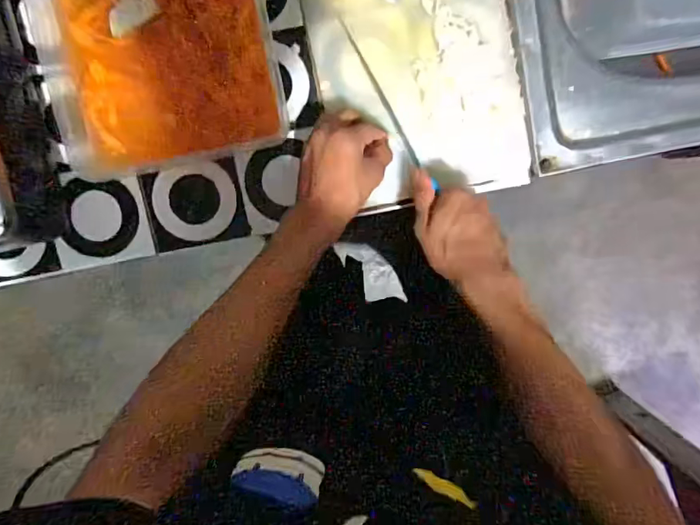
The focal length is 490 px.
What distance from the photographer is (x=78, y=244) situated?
52.0 centimetres

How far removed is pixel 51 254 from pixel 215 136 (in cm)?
21.7

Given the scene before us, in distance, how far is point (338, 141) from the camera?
425mm

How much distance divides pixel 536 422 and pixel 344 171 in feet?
0.825

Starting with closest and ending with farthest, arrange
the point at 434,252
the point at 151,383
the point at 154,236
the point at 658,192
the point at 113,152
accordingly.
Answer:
the point at 151,383
the point at 434,252
the point at 113,152
the point at 154,236
the point at 658,192

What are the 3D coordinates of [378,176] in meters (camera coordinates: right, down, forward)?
(0.027, -0.082, 0.454)

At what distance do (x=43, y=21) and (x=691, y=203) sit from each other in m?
1.417

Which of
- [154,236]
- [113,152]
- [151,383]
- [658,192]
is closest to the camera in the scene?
[151,383]

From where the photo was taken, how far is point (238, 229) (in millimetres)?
523

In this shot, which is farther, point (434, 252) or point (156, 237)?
point (156, 237)

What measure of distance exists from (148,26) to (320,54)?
0.523 feet

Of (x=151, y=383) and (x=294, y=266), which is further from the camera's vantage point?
(x=294, y=266)

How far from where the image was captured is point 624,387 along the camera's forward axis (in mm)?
1367

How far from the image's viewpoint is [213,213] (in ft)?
1.698

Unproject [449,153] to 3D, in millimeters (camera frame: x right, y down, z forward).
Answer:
(103, -115, 496)

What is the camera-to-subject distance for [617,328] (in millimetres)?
1344

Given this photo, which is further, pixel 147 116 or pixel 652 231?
pixel 652 231

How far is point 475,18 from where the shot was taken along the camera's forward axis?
0.459 meters

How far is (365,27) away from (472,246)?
0.778ft

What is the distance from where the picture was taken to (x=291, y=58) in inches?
18.76

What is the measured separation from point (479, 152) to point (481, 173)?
0.022m

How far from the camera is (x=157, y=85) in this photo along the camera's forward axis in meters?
0.457

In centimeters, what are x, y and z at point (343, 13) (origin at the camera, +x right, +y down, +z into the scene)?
(-0.6, -24.3, 45.5)
